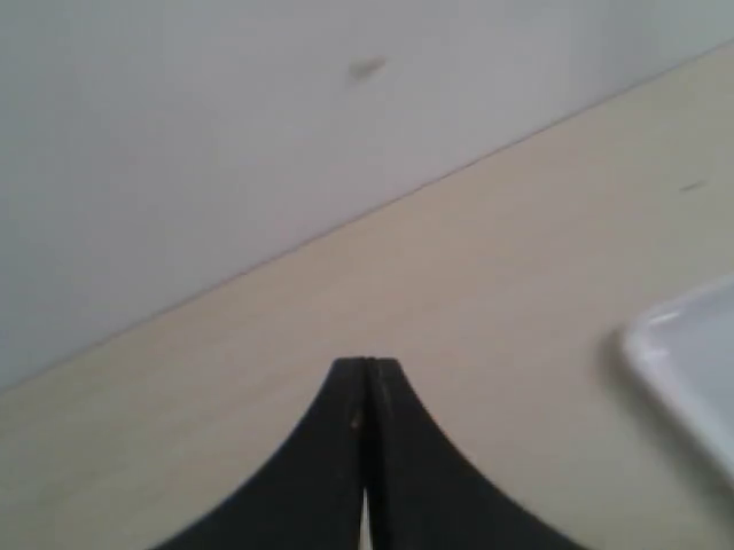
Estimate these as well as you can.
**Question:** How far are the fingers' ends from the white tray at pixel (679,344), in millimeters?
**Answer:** Roughly 270 mm.

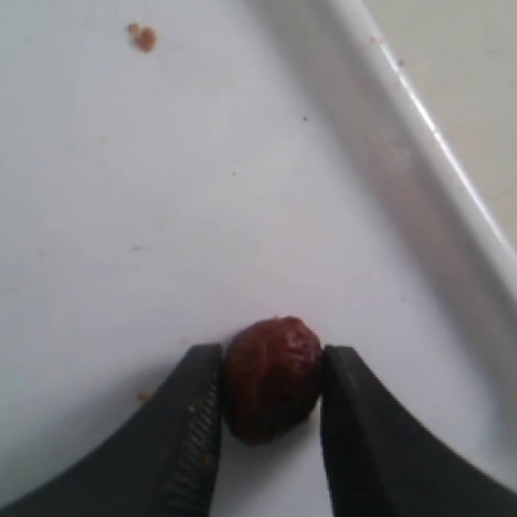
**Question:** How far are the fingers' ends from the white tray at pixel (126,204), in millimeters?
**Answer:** Roughly 53 mm.

